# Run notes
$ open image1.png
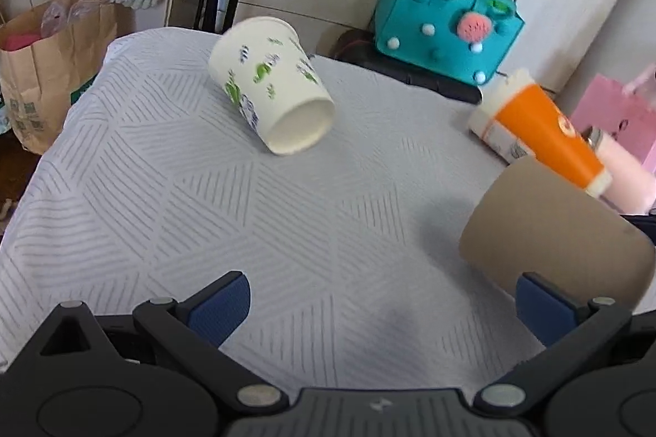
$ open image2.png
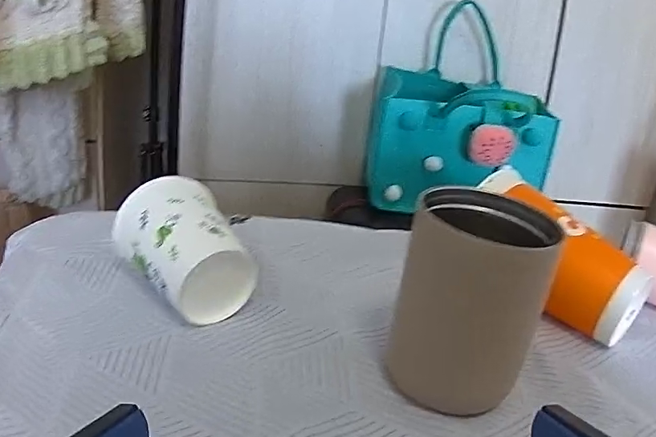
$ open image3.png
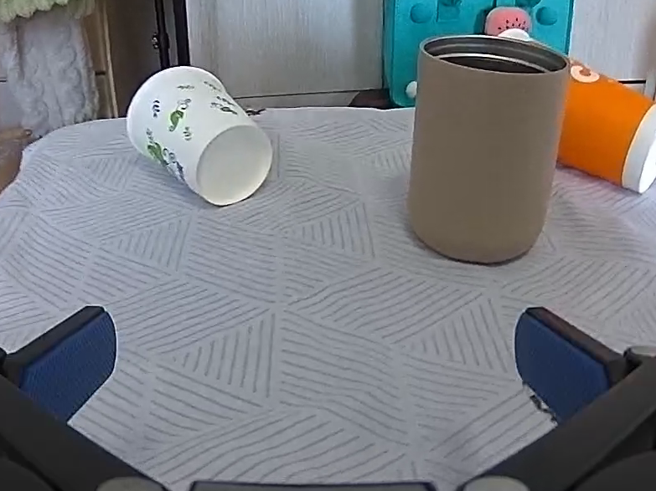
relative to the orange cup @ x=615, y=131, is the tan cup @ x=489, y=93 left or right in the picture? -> left
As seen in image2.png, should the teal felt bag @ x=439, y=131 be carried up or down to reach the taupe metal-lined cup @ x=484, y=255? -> down
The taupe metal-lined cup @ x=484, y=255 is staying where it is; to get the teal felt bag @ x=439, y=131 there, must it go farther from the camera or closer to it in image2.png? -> closer
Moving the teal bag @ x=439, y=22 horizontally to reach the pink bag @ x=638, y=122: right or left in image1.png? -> right
